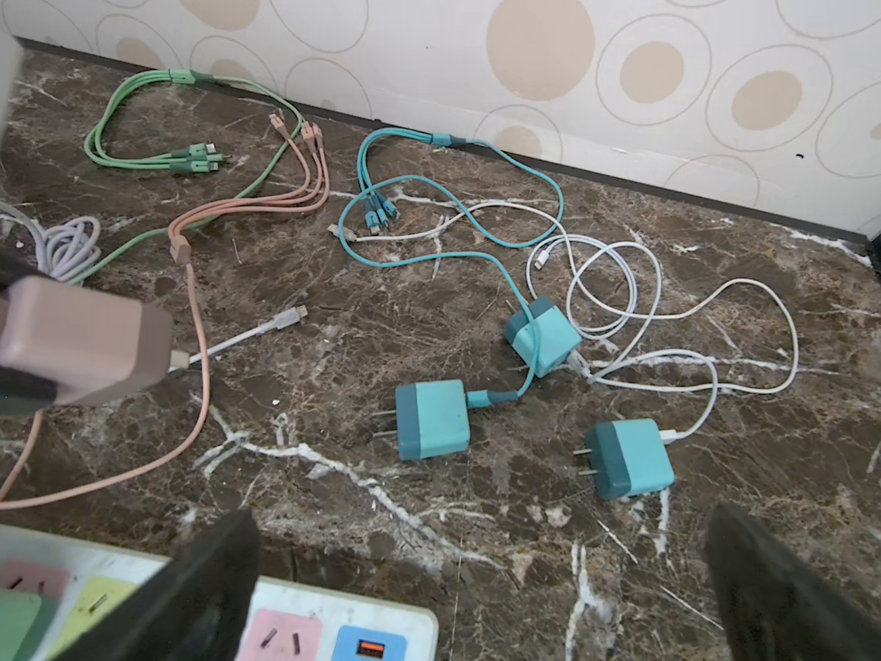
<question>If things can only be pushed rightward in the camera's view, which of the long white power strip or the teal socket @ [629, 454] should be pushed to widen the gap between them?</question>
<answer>the teal socket</answer>
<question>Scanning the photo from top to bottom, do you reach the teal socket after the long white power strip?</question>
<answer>no</answer>
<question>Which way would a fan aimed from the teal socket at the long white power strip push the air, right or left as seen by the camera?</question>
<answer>left</answer>
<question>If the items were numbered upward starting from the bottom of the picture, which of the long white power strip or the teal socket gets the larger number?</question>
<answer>the teal socket</answer>
